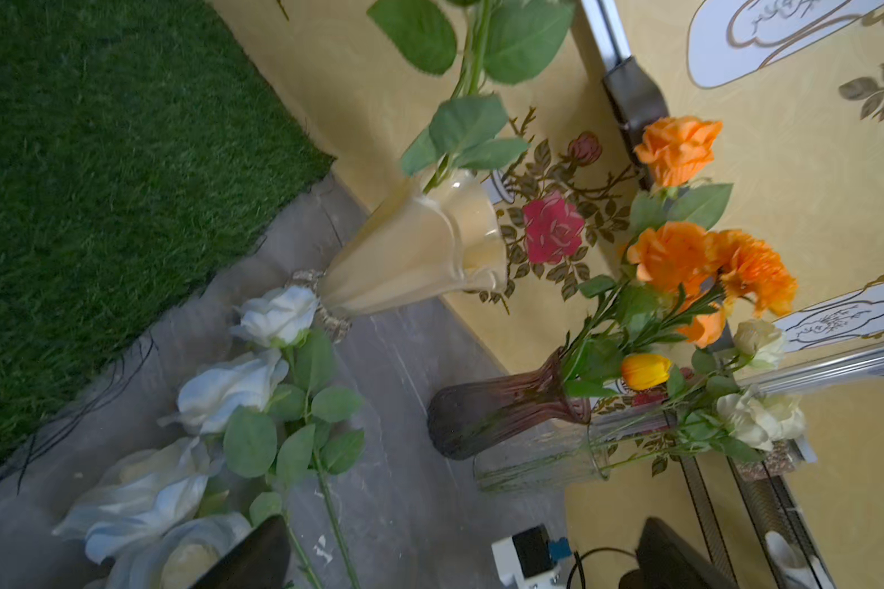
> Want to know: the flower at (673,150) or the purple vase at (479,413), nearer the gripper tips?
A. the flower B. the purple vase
A
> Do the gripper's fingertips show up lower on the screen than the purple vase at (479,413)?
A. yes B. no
A
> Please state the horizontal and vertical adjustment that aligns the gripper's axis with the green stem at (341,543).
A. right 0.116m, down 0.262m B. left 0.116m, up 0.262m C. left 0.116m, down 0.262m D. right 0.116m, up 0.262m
C
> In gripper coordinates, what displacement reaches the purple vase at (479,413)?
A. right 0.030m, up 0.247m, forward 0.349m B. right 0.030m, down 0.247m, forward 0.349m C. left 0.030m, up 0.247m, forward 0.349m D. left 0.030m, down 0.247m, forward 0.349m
B
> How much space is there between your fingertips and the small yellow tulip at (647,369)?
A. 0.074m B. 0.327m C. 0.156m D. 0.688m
B
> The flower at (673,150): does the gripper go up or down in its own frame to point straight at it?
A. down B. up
B
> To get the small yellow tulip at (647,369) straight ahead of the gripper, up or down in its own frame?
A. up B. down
B
